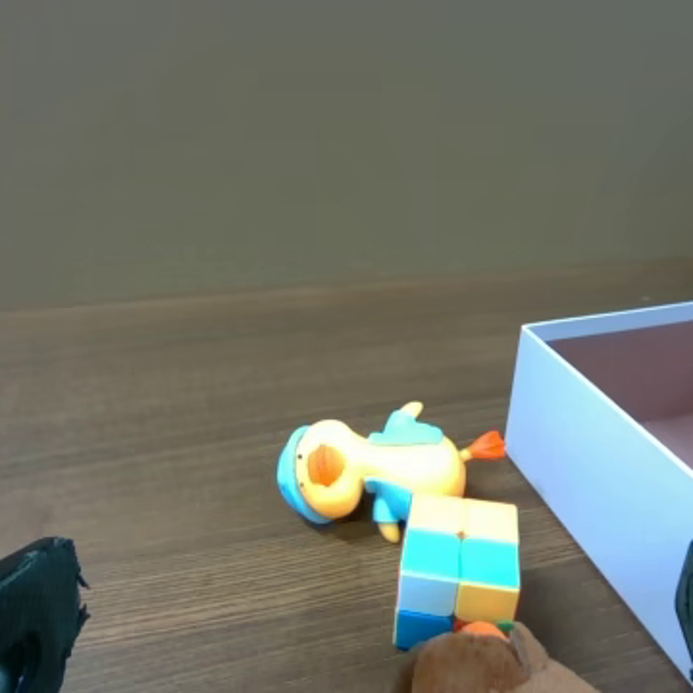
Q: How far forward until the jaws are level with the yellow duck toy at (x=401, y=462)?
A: 19.6 cm
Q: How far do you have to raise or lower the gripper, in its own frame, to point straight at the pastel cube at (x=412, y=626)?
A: 15.3 cm down
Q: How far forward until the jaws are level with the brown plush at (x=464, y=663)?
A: 6.9 cm
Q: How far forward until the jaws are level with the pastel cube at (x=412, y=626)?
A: 11.7 cm
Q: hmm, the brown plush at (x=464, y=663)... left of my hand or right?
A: Right
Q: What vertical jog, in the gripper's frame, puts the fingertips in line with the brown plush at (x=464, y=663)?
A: 11.3 cm down
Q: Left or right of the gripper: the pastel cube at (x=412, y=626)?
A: Right
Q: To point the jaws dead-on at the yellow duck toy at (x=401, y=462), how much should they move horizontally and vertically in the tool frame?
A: 1.0 cm to the right; 12.5 cm down
